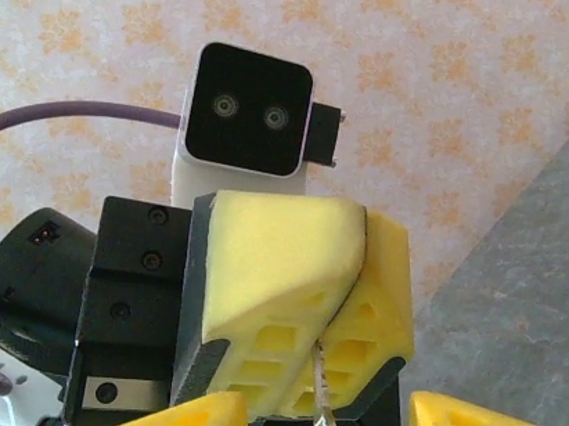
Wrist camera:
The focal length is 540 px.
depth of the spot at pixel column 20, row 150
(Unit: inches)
26.0 in
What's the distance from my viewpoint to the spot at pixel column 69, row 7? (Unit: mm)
640 mm
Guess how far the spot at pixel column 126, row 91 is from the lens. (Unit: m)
0.657 m
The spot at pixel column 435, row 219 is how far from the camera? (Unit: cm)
69.4 cm
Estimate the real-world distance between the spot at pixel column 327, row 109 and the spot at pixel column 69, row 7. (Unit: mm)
547 mm
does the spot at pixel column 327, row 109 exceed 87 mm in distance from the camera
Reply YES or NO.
YES
